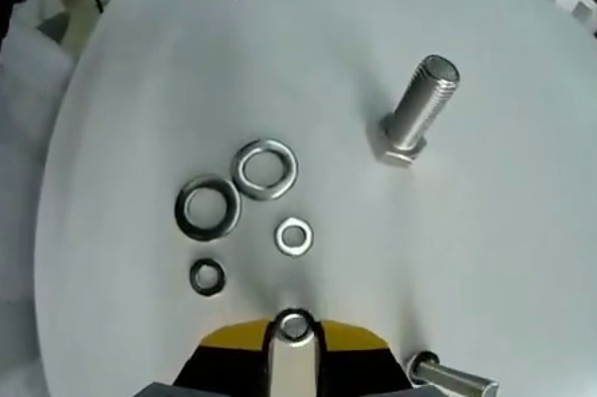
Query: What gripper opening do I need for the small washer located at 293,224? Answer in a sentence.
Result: It measures about 1.8 centimeters.
